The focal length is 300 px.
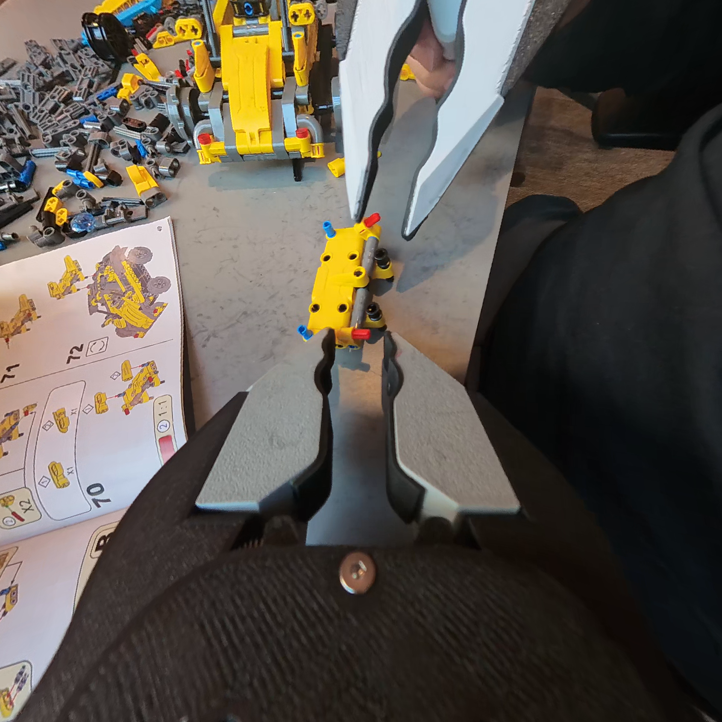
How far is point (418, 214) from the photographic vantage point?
14.7 cm

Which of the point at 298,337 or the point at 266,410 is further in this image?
the point at 298,337

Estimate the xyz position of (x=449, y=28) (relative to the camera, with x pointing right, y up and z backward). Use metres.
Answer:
(0.043, 0.161, -0.146)

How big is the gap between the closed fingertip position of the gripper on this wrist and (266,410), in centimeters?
7.6

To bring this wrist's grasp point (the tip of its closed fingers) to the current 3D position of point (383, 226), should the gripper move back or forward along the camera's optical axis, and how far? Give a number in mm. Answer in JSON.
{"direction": "forward", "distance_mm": 48}

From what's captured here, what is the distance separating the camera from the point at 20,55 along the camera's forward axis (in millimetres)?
301

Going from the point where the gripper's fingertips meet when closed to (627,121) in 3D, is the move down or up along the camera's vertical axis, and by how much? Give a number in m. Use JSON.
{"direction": "up", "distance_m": 0.206}

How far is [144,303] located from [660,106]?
45.3 centimetres

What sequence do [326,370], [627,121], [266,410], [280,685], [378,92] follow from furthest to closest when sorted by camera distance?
[627,121] → [378,92] → [326,370] → [266,410] → [280,685]

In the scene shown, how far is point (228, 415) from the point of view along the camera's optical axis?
0.086 meters

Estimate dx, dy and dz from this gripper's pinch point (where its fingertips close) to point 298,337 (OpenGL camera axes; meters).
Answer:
(-0.036, -0.001, -0.024)

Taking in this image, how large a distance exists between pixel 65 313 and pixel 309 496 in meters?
0.219

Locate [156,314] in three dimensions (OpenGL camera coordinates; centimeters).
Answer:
(-12.5, 2.8, -18.5)

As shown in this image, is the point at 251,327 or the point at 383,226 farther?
the point at 383,226

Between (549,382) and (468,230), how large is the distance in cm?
10.6

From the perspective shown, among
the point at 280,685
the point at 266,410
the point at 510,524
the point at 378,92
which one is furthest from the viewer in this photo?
the point at 378,92

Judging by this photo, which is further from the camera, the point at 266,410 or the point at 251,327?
the point at 251,327

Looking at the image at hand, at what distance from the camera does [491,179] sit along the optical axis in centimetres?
20.9

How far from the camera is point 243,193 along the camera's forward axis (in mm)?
219

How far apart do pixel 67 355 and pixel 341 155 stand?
221 millimetres

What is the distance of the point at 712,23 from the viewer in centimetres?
20.0

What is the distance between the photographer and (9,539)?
14.3 centimetres

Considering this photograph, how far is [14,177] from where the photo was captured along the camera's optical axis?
235 millimetres

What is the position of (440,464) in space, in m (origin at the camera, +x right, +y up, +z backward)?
(0.019, -0.025, -0.072)

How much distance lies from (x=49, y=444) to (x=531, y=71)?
15.60 inches

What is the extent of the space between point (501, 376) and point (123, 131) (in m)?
0.353

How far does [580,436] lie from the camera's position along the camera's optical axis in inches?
5.98
